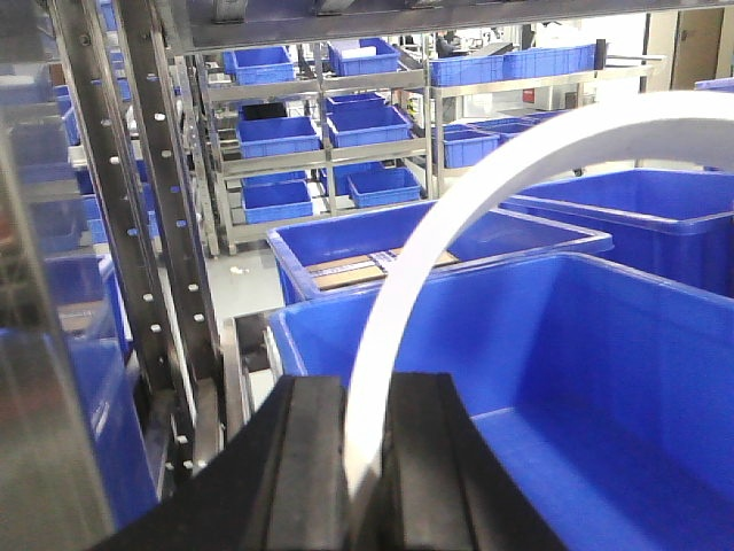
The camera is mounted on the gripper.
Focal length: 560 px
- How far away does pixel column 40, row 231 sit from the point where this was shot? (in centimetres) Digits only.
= 20.8
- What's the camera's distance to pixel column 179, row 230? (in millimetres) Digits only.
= 767
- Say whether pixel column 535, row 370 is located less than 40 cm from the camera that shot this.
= Nope.
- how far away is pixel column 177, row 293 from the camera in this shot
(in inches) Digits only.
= 30.8
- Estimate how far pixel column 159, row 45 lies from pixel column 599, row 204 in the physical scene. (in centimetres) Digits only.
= 83.1
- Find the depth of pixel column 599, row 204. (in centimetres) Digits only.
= 111.1
